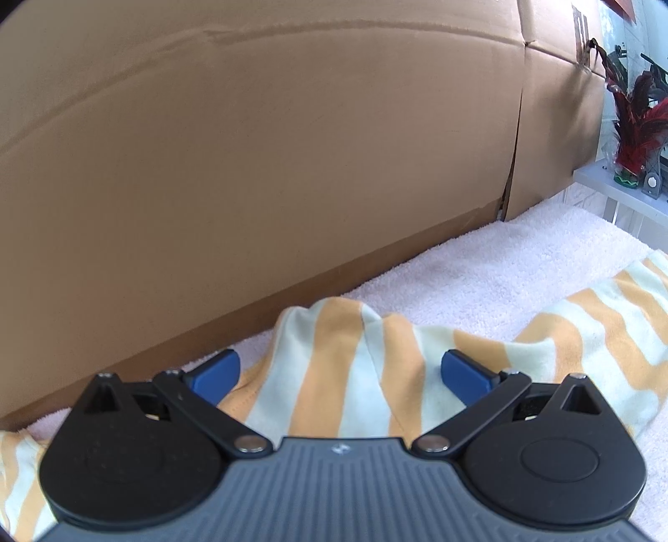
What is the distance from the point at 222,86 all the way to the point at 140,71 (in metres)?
0.036

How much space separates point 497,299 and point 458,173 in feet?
0.295

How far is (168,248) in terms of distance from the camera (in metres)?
0.131

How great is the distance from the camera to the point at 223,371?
4.60 inches

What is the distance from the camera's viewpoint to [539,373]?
0.119m

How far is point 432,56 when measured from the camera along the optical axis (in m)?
0.135

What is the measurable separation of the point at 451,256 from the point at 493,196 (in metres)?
0.070

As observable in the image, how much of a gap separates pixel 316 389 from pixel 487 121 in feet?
0.667

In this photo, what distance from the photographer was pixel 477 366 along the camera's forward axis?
0.110m

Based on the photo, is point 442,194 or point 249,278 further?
point 442,194

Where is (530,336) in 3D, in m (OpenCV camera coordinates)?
(0.103, 0.032, 0.146)

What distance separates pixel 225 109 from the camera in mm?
109

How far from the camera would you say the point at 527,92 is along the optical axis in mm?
184

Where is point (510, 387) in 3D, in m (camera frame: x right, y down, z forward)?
(0.051, 0.034, 0.081)

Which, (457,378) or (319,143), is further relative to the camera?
(319,143)

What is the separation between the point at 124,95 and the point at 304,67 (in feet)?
0.256

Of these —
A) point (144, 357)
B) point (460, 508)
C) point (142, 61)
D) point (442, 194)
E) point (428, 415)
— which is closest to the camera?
point (460, 508)

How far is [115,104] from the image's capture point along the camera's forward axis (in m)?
0.083

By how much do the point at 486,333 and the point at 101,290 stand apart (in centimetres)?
21.0

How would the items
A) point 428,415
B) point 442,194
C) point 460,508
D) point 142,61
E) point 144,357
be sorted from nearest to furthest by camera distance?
point 460,508, point 142,61, point 428,415, point 144,357, point 442,194

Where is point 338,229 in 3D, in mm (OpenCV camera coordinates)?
(-3, -28, 177)

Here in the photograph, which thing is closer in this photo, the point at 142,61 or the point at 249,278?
the point at 142,61

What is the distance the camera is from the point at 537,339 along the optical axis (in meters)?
0.140
